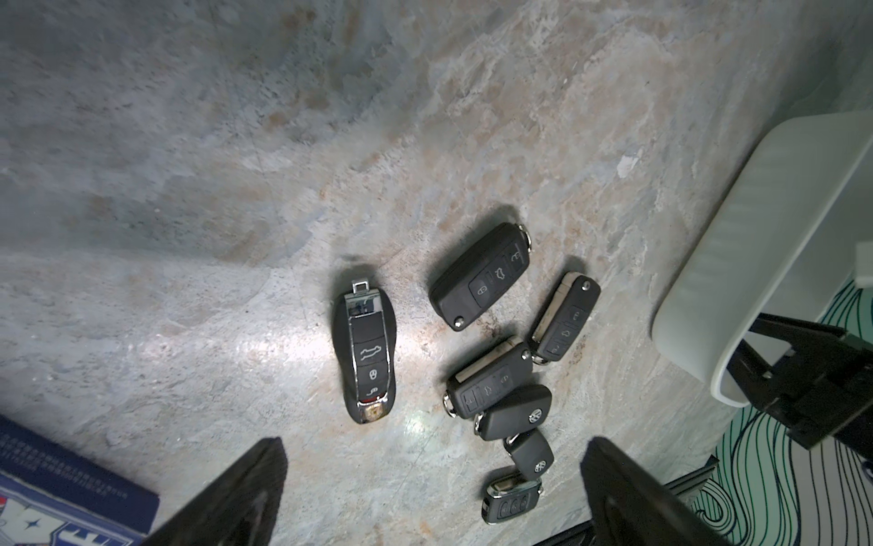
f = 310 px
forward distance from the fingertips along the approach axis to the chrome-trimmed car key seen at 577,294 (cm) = 11.9
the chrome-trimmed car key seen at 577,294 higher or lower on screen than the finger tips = higher
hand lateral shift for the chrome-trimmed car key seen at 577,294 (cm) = right by 10.0
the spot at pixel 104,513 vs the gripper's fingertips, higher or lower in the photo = lower
